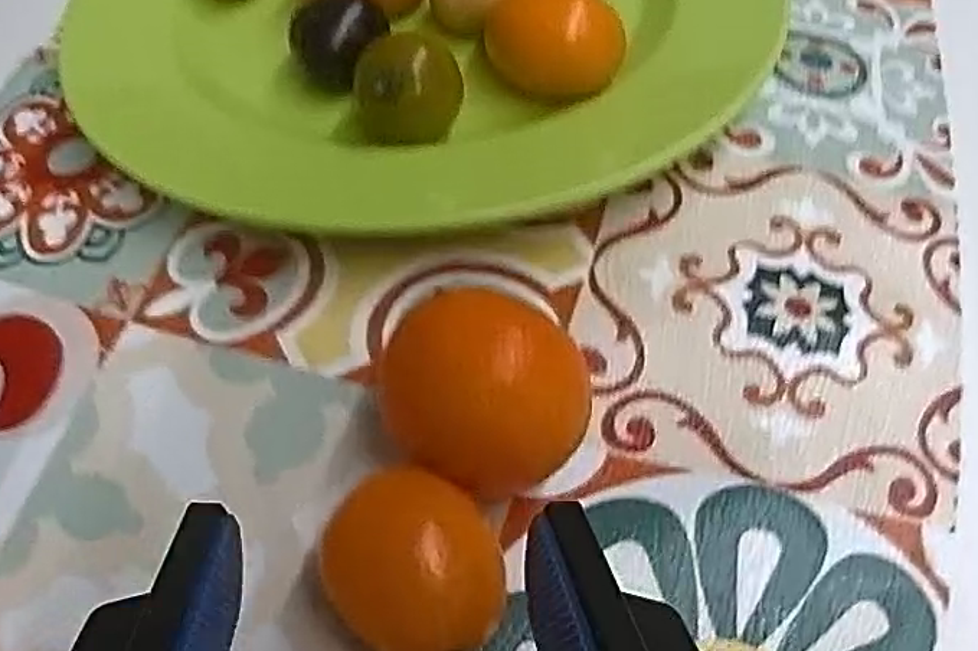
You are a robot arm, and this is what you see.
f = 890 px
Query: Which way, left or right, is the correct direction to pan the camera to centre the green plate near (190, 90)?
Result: Left
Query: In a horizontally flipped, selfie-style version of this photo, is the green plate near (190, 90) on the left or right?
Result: Right
